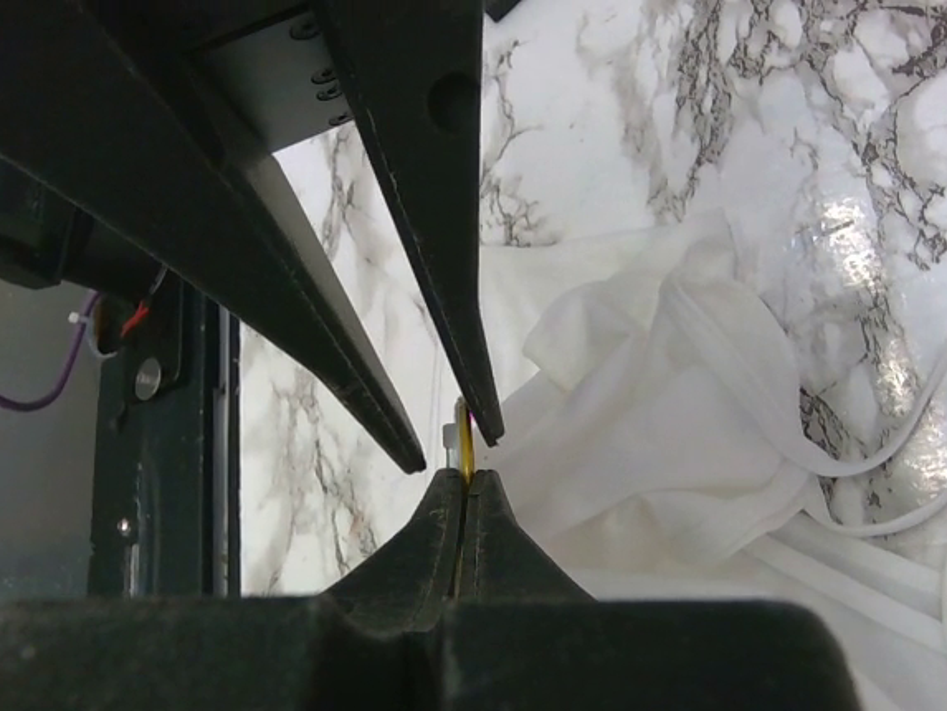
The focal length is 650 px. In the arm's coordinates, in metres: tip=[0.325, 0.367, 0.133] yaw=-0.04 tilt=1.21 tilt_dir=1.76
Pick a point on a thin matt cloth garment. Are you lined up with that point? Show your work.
Thin matt cloth garment: at (655, 462)
Spot straight below the gripper: (562, 505)
Error right in the picture: about 0.025 m
Error up in the picture: about 0.012 m
Picture right, in the arm's axes = (cos(yaw), sin(yaw)) = (cos(-0.04), sin(-0.04)) = (0.999, -0.040)
Picture up, in the arm's axes = (-sin(yaw), cos(yaw)) = (0.040, 0.999)
Move = error right * picture right + error up * picture up = 0.025 * (0.999, -0.040) + 0.012 * (0.040, 0.999) = (0.025, 0.011) m
Goal = tip + move = (0.325, 0.367) + (0.025, 0.011) = (0.350, 0.378) m
Length of the move = sqrt(0.025^2 + 0.011^2) = 0.027 m
Lined up (within 0.02 m)? 0.027 >= 0.02, so no
